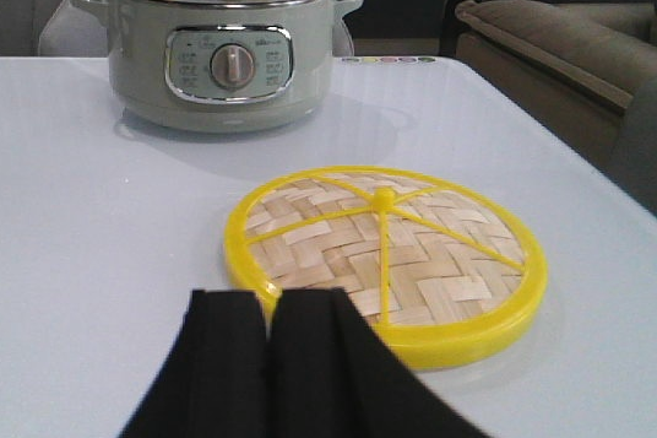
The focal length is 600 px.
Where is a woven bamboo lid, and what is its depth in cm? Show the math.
Pixel: (441, 270)
Edges: (241, 201), (533, 313)
Span in the image = √((533 - 241)² + (313 - 201)²) = 313 px
Real span ≈ 21.2 cm
Depth = focal length · real span / span in the image = 600 · 21.2 / 313 = 40.6 cm
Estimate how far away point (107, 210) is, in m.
0.485
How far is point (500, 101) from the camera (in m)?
0.740
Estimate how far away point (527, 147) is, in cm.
61.9
